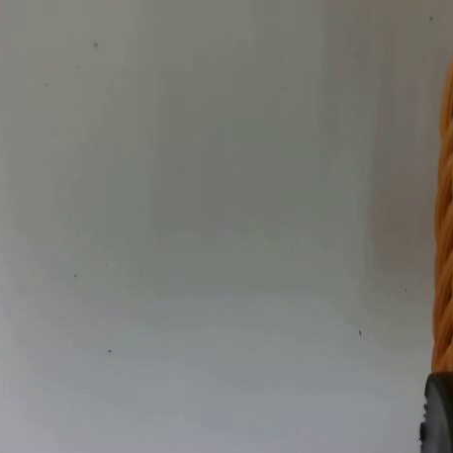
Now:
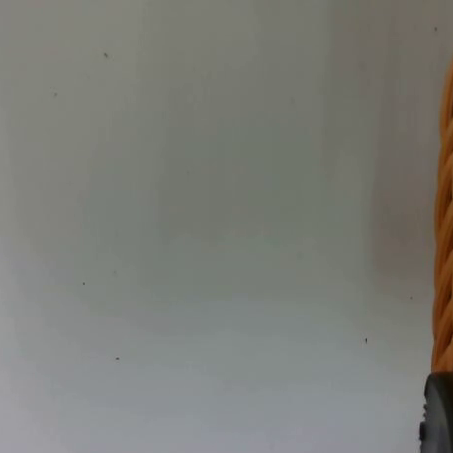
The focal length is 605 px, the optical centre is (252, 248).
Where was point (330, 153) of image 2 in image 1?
[323, 144]
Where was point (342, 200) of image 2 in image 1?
[335, 191]
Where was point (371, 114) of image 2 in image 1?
[364, 104]
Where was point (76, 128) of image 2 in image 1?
[66, 118]
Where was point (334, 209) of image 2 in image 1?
[328, 200]
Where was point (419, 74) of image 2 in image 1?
[413, 64]
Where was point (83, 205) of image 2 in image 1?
[74, 196]
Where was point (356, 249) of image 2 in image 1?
[349, 241]
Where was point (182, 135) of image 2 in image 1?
[174, 126]
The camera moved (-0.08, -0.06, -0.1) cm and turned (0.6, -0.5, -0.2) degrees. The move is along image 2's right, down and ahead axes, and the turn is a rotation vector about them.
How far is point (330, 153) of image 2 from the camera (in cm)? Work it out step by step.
Same point in image 1: (323, 144)
Lens distortion: small
With the camera's turn undone = (323, 144) rotated by (-0.6, 0.5, 0.2) degrees = (329, 151)
Shift in y = 151 - 153 = -2 px, too small to triangulate
Estimated depth ≈ 24.4 cm
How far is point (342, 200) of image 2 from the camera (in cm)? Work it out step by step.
Same point in image 1: (335, 191)
Lens distortion: small
With the camera's turn undone = (335, 191) rotated by (-0.6, 0.5, 0.2) degrees = (340, 198)
Shift in x = 340 - 342 = -2 px, too small to triangulate
Estimated depth ≈ 25.1 cm
